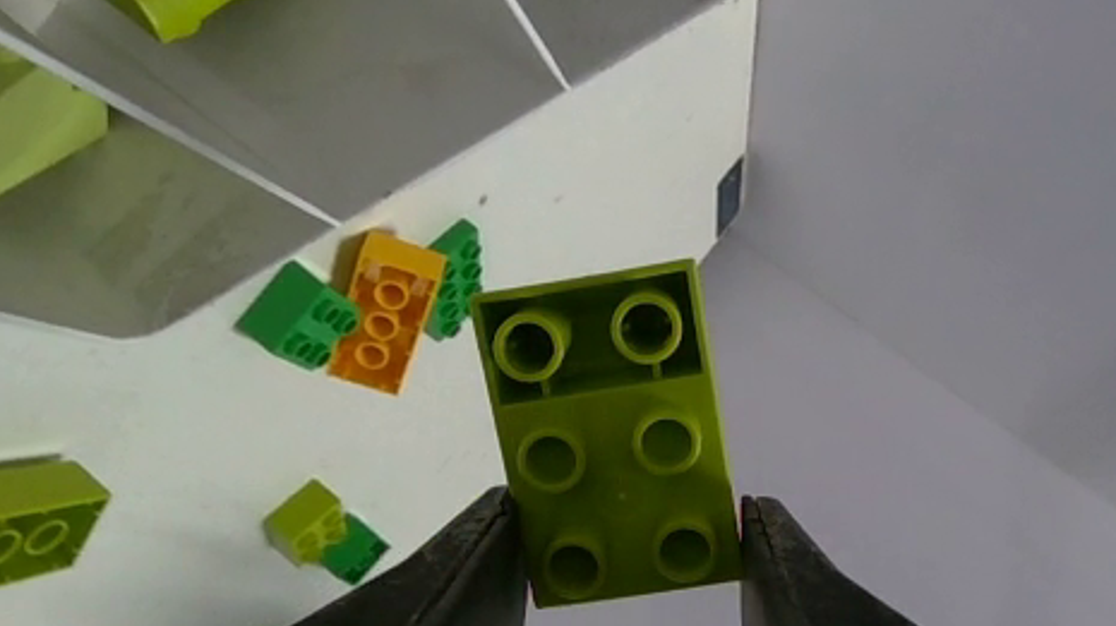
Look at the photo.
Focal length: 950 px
### Edge to edge, how wide is the lime brick seen at (x=598, y=363)?
3.2 cm.

### Longest visible extent of the lime brick seen at (x=598, y=363)?
4.7 cm.

### I'd like to know which is nearer the camera: the lime brick seen at (x=598, y=363) or the lime-yellow lego seen at (x=1, y=121).
The lime brick.

### Report the point-to-point distance between the lime brick seen at (x=598, y=363) and the lime-yellow lego seen at (x=1, y=121).
11.7 cm.

